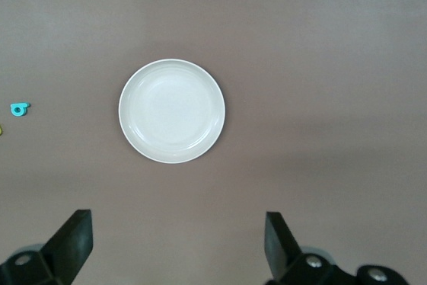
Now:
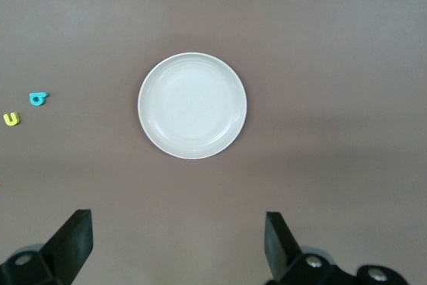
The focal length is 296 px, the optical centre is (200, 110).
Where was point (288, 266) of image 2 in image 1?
on the gripper
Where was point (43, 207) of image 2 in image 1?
[28, 218]
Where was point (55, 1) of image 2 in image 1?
[34, 13]
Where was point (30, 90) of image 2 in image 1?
[12, 101]
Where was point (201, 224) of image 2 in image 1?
[186, 227]
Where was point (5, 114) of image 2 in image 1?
out of view
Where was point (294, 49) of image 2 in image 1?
[269, 53]
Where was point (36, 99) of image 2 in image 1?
[17, 110]
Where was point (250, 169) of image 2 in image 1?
[231, 171]
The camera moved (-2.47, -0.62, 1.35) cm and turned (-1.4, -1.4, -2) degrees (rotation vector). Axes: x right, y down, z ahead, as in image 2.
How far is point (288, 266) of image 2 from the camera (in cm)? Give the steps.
In image 1: it moves with the camera, so can't triangulate
Estimated depth: about 11.3 cm
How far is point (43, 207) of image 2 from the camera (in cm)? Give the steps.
In image 1: (28, 218)
Lens distortion: small
Corrected for the turn = (28, 218) rotated by (1.4, 1.4, 2) degrees = (35, 203)
Disparity in x = 35 - 43 = -8 px, too small to triangulate
Estimated depth: about 60.8 cm
